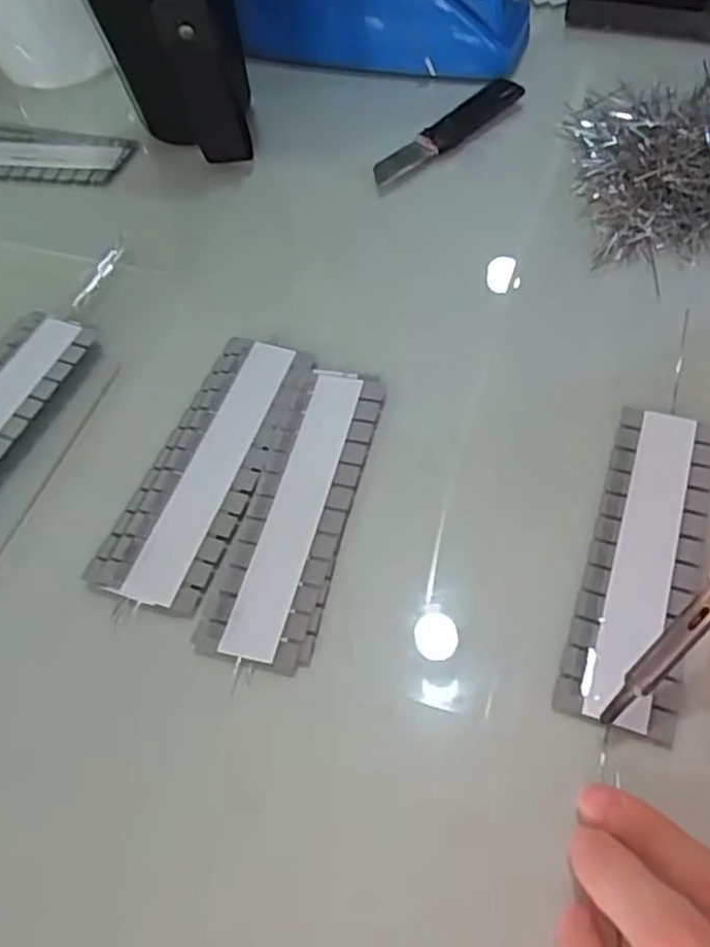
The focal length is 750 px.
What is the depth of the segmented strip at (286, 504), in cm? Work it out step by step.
Edge pixels: (332, 370), (247, 664)
Actual size ≈ 12.1 cm
Size in pixels = √((332 - 247)² + (664 - 370)²) = 306 px
Distance from the camera = focal length × actual size / size in pixels = 750 × 12.1 / 306 = 29.7 cm
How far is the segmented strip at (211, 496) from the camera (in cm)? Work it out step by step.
Edge pixels: (269, 345), (133, 606)
Actual size ≈ 12.2 cm
Size in pixels = √((269 - 133)² + (606 - 345)²) = 294 px
Distance from the camera = focal length × actual size / size in pixels = 750 × 12.2 / 294 = 31.1 cm
